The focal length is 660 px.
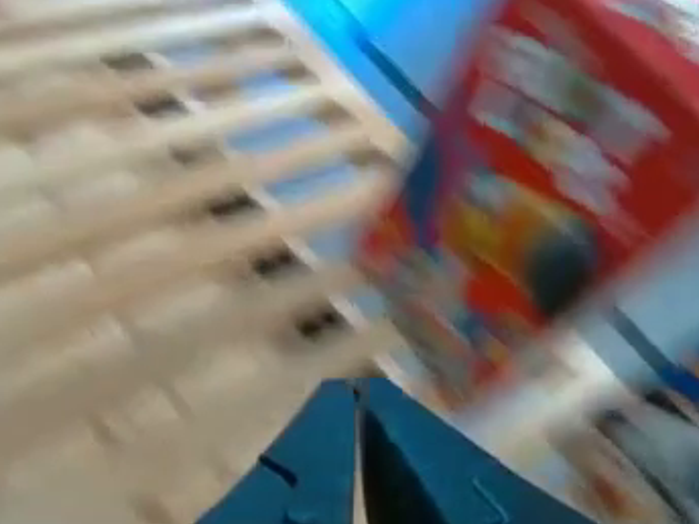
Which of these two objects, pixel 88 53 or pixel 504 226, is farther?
pixel 88 53

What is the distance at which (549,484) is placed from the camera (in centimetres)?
20.4

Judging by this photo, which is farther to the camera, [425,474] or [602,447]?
[602,447]

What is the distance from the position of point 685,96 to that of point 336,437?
0.109m

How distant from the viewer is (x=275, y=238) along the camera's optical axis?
0.241 m

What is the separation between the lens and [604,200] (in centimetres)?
15.8

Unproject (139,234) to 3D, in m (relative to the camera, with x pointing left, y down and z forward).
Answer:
(0.072, -0.009, 0.222)

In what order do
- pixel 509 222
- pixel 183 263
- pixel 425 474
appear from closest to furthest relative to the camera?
pixel 425 474 < pixel 509 222 < pixel 183 263

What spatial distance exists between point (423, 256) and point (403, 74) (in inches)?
74.81

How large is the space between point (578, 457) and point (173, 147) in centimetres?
17.7

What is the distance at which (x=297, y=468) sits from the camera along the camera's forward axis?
0.070 metres

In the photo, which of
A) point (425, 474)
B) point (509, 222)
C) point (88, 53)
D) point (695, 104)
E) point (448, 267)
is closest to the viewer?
point (425, 474)

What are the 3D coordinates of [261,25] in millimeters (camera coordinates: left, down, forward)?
(42, -112, 314)

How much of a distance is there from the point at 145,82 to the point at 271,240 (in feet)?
0.295

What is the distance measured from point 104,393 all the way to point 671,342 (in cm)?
15.0

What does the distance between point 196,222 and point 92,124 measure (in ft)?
0.189

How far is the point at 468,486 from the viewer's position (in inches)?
2.65

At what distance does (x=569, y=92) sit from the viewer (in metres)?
0.155

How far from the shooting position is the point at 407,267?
0.214 m

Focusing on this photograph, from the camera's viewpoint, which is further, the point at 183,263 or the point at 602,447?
the point at 183,263

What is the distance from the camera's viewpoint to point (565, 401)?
0.188m

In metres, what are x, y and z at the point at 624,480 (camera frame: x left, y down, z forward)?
(-0.075, 0.060, 0.183)

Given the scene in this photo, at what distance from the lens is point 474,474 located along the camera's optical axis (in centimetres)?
7.0
